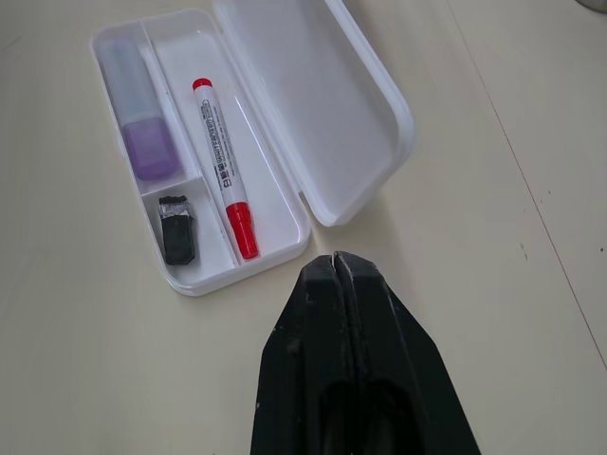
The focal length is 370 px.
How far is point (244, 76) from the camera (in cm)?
26.4
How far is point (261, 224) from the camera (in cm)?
23.2
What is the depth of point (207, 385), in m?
0.20
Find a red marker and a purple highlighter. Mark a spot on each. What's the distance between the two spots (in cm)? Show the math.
Red marker: at (218, 137), depth ≈ 24.2 cm
Purple highlighter: at (148, 141), depth ≈ 22.7 cm
Gap across the image ≈ 4.0 cm
Depth gap = 24.2 − 22.7 = 1.5 cm
Distance = √(gap across the image² + depth gap²) = √(4.0² + 1.5²) = 4.3 cm
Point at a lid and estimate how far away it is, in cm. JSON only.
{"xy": [336, 114], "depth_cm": 18.4}
